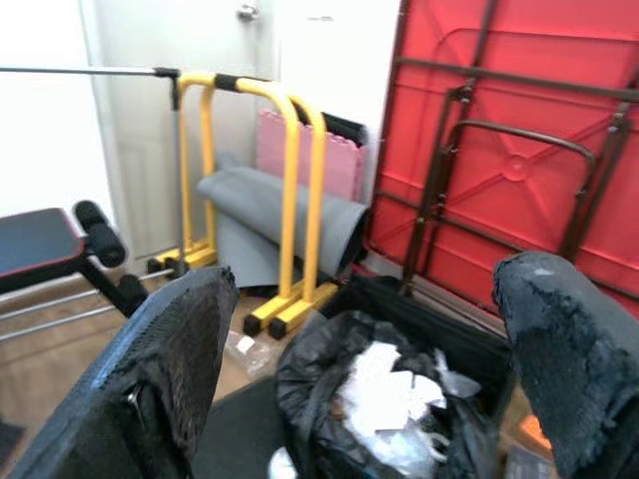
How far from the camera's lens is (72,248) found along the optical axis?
2.724ft

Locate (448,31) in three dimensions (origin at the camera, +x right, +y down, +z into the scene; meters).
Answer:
(0.341, -0.532, 1.062)

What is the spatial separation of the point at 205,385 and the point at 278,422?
3.462 ft

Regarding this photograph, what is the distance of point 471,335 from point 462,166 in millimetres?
467

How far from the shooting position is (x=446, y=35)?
1069mm

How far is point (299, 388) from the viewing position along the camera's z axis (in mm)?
890

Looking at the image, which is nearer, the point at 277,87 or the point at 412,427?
the point at 412,427

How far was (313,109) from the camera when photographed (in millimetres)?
1129

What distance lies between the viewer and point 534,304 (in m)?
0.080

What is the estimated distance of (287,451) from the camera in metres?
0.896

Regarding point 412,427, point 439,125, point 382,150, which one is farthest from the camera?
point 382,150

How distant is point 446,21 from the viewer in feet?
3.481

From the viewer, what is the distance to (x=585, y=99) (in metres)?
0.894

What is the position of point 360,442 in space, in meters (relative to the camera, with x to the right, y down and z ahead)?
(0.085, 0.419, 0.816)

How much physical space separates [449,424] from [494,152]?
2.206ft

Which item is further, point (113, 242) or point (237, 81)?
point (237, 81)

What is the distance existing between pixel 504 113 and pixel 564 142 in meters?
0.168

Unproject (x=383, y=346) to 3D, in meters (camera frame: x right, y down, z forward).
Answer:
(0.163, 0.282, 1.018)

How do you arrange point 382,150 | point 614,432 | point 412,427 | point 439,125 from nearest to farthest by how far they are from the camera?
1. point 614,432
2. point 412,427
3. point 439,125
4. point 382,150

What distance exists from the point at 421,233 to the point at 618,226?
477 millimetres

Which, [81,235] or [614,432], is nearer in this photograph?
[614,432]

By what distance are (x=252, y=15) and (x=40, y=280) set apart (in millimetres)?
1249

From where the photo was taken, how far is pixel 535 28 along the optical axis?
0.925 meters
